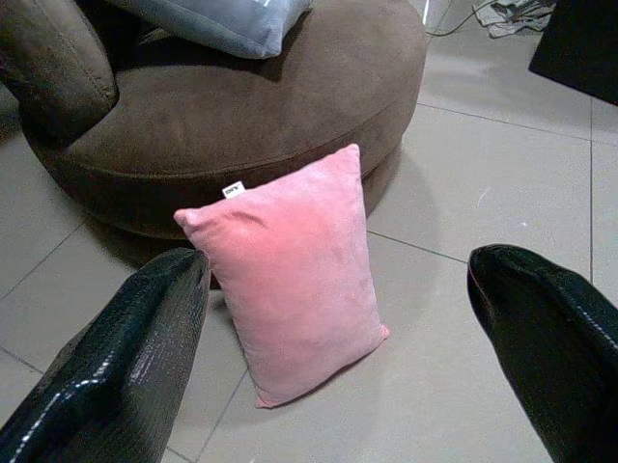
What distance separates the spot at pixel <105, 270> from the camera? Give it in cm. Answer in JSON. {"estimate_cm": 91.3}
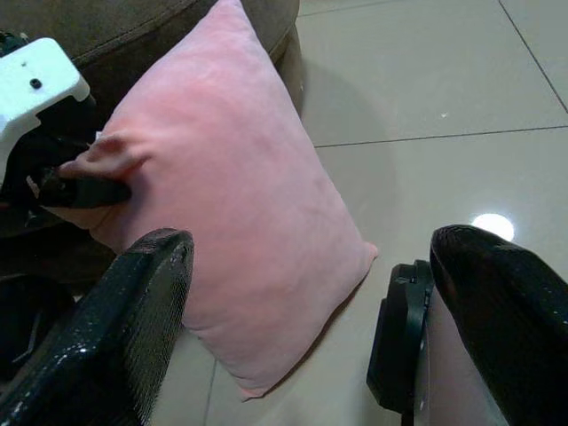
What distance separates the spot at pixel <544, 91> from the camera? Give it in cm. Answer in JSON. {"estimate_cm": 67.9}
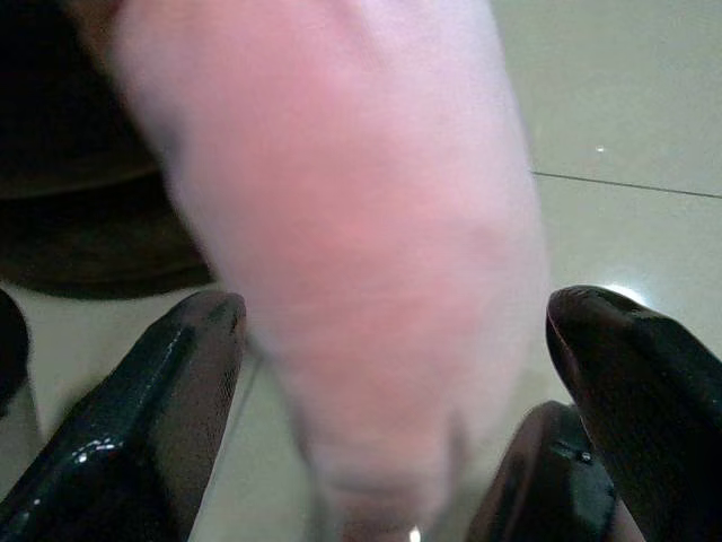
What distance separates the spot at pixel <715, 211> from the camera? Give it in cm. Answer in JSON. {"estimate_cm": 57.1}
